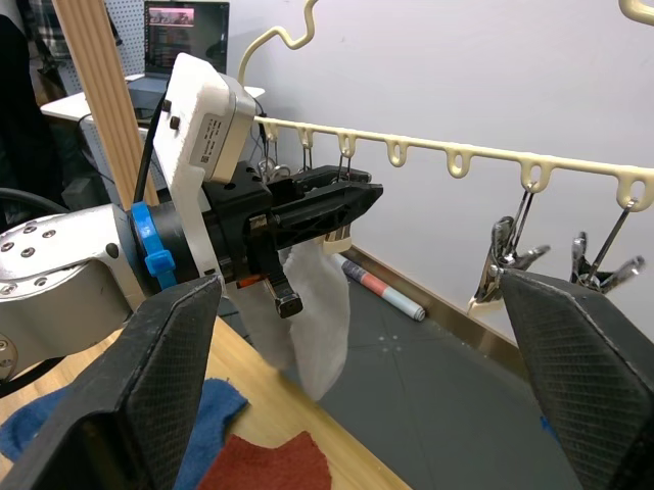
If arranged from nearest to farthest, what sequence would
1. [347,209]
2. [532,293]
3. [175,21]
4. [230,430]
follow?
[532,293] → [347,209] → [230,430] → [175,21]

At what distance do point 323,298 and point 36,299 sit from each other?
0.180 metres

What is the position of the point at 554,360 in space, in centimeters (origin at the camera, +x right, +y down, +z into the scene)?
(4.6, 2.4, 8.1)

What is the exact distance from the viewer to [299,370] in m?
0.332

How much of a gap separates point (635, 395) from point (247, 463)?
0.999 feet

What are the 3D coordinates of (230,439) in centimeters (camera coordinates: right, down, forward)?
(-7.6, 15.3, 31.0)

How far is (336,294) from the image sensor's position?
30.4cm

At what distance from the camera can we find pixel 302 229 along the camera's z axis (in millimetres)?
223

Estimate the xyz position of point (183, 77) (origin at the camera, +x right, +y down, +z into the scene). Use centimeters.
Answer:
(-6.2, -7.1, 16.9)

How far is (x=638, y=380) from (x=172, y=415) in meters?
0.077

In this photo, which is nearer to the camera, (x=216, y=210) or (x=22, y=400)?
(x=216, y=210)

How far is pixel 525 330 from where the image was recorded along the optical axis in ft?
0.307

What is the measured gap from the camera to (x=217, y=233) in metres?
0.195

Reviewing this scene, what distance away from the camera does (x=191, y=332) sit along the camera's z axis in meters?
0.083

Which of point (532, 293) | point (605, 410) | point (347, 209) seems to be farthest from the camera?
point (347, 209)

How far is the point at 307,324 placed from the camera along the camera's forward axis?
0.300m

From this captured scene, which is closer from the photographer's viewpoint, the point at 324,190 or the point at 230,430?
the point at 324,190

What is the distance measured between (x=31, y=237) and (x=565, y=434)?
0.219 metres

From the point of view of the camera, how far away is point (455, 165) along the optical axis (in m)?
0.194

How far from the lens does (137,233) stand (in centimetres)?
19.2

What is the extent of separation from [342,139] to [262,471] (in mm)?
252

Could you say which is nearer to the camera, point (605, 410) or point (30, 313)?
point (605, 410)

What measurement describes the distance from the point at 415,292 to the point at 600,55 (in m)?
0.800
